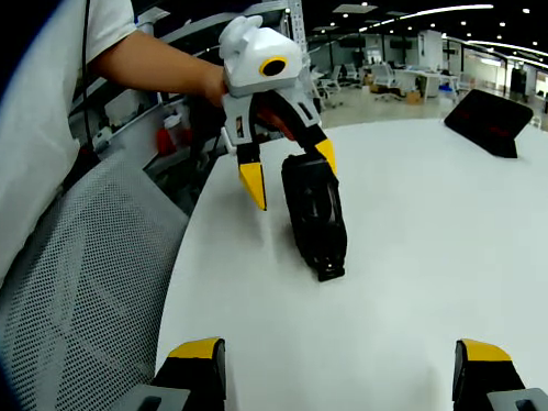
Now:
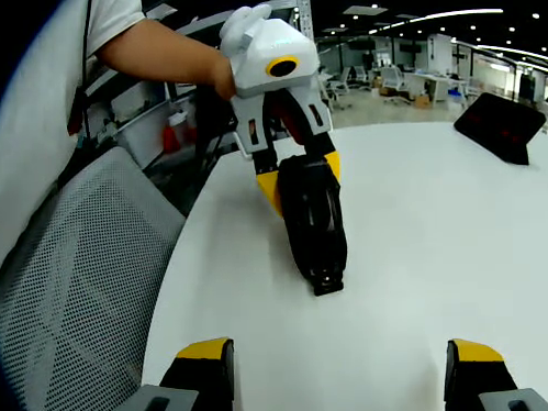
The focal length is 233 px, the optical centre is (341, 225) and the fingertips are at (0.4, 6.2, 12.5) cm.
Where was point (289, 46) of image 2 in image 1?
[279, 48]
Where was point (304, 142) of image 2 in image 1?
[299, 141]
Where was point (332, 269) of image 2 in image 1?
[334, 257]
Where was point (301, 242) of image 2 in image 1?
[304, 232]
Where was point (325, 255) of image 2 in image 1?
[328, 243]
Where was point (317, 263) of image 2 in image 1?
[320, 251]
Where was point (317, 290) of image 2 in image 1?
[321, 276]
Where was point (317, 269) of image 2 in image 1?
[321, 257]
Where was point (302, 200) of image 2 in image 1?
[306, 194]
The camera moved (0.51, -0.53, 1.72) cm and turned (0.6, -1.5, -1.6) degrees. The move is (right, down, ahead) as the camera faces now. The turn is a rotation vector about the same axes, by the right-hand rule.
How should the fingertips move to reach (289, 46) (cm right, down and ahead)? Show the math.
Match in image 1: (279, 48)
Lens distortion: too large to triangulate
Estimated depth ≈ 14.1 cm
Right of the camera ≈ -4.1 cm
Down from the camera ≈ -14.2 cm
From the fingertips = (right, down, depth) − fingertips = (-4.1, -14.2, 14.1) − (0.4, 6.2, 12.5) = (-4.5, -20.4, 1.6) cm
Between the fingers? no
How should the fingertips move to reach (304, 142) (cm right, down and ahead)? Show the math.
Match in image 1: (299, 141)
Lens distortion: small
Without the rotation = (299, 141) rotated by (-0.6, 1.5, 1.6) degrees = (308, 143)
Shift in x = 308 − 304 = 4 px, too small to triangulate
Estimated depth ≈ 22.9 cm
Right of the camera ≈ -3.8 cm
Down from the camera ≈ -8.7 cm
From the fingertips = (right, down, depth) − fingertips = (-3.8, -8.7, 22.9) − (0.4, 6.2, 12.5) = (-4.2, -14.9, 10.4) cm
Between the fingers? no
